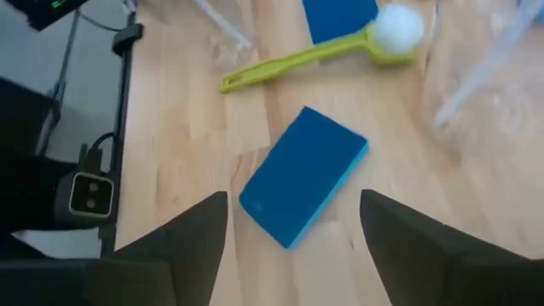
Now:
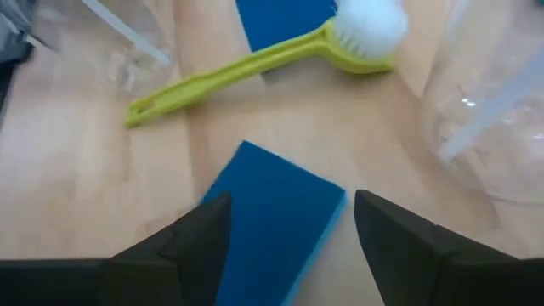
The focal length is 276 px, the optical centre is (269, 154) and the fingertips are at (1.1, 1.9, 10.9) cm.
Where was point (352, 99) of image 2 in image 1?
[381, 81]
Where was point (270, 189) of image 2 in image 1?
[321, 137]
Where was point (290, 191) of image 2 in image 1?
[333, 139]
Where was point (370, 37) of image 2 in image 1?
[396, 41]
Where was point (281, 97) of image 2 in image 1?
[332, 76]
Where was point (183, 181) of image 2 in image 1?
[262, 130]
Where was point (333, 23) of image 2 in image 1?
[372, 29]
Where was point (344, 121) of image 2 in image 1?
[374, 96]
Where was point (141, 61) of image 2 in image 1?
[230, 43]
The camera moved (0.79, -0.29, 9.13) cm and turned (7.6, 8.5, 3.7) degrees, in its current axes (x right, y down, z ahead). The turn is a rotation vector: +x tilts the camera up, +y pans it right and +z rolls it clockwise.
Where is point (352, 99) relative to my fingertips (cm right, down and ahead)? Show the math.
Match in image 1: (381, 81)
Lens distortion: small
Corrected for the turn = (381, 81) rotated by (-7.6, -8.5, -3.7) degrees = (330, 116)
Shift in x = 330 − 352 = -22 px
Pixels from centre = 330 − 269 = 61 px
Depth = (focal length × move right − pixels from centre × move ahead) ÷ shift = (276 × 0.79 − 61 × 9.13) ÷ (-22) = (218.04 − 556.93) ÷ (-22) = -338.89 ÷ (-22) = 15.4 cm
Right of the camera = (x − centre x) × depth ÷ focal length = (352 − 269) × 15.4 ÷ 276 = 4.6 cm
Down from the camera = (y − centre y) × depth ÷ focal length = (99 − 154) × 15.4 ÷ 276 = -3.1 cm
Offset = (right, down, depth) − fingertips = (4.6, -3.1, 15.4) − (1.1, 1.9, 10.9) = (3.5, -5.0, 4.5) cm
Between the fingers? no
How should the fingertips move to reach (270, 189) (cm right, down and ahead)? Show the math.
Match in image 1: (321, 137)
Lens distortion: small
Corrected for the turn = (321, 137) rotated by (-7.6, -8.5, -3.7) degrees = (279, 172)
Shift in y = 172 − 189 = -17 px
Pixels from centre = 172 − 154 = 18 px
Depth = (focal length × move down − pixels from centre × move ahead) ÷ shift = (276 × (-0.29) − 18 × 9.13) ÷ (-17) = (-80.04 − 164.34) ÷ (-17) = -244.38 ÷ (-17) = 14.4 cm
Right of the camera = (x − centre x) × depth ÷ focal length = (270 − 269) × 14.4 ÷ 276 = 0.1 cm
Down from the camera = (y − centre y) × depth ÷ focal length = (189 − 154) × 14.4 ÷ 276 = 1.8 cm
Offset = (right, down, depth) − fingertips = (0.1, 1.8, 14.4) − (1.1, 1.9, 10.9) = (-1.0, -0.1, 3.5) cm
Between the fingers? no
